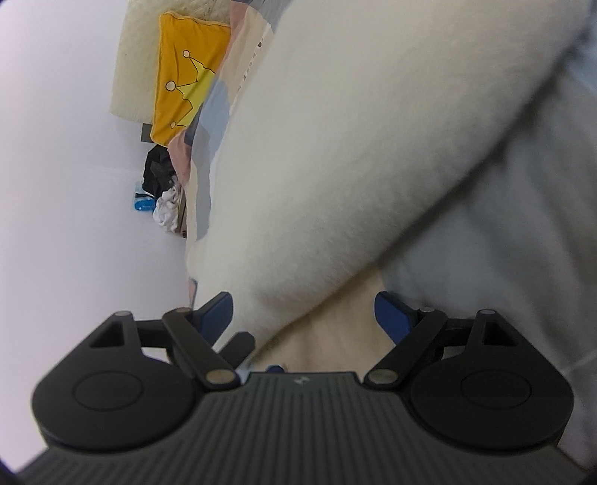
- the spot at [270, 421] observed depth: 0.044 m.
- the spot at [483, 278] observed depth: 0.107 m.
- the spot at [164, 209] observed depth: 1.310 m.
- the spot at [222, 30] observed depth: 0.794 m.
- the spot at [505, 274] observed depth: 0.096 m.
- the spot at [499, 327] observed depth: 0.070 m.
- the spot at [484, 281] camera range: 0.106 m.
